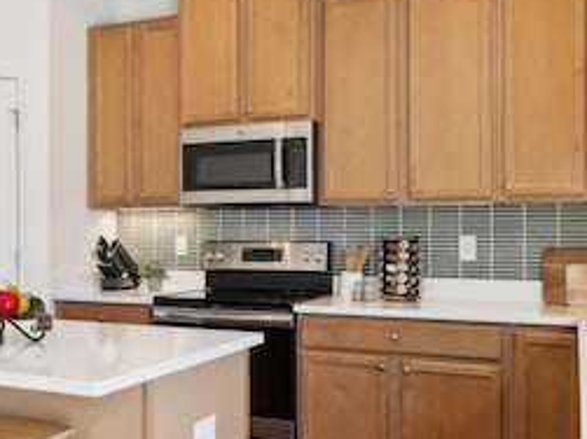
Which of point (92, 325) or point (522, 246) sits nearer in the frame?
point (92, 325)

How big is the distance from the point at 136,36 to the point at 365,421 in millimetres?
2412

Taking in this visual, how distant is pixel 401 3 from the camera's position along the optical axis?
139 inches

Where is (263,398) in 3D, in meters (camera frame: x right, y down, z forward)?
(-0.15, 0.82, 3.37)

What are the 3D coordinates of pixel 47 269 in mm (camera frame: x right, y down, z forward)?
(-1298, 264, 3780)

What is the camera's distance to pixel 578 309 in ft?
10.7

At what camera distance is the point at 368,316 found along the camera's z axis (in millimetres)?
3222

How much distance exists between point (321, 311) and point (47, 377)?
1.85 metres

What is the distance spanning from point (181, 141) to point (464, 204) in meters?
1.47

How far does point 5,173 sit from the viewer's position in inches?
147

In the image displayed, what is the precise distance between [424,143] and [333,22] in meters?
0.75

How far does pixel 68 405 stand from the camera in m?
1.84

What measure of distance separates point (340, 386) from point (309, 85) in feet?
4.71

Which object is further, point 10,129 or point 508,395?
point 10,129

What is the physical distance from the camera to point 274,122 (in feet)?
12.1

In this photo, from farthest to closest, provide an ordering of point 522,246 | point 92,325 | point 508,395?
1. point 522,246
2. point 508,395
3. point 92,325

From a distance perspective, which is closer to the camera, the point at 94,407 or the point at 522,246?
the point at 94,407

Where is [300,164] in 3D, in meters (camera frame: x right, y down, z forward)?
(0.02, -0.27, 3.65)

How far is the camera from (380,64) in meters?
3.57

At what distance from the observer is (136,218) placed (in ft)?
14.4

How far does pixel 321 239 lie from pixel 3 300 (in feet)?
7.25

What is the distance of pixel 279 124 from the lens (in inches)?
145

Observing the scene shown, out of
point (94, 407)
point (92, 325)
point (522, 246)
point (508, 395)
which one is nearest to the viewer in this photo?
point (94, 407)
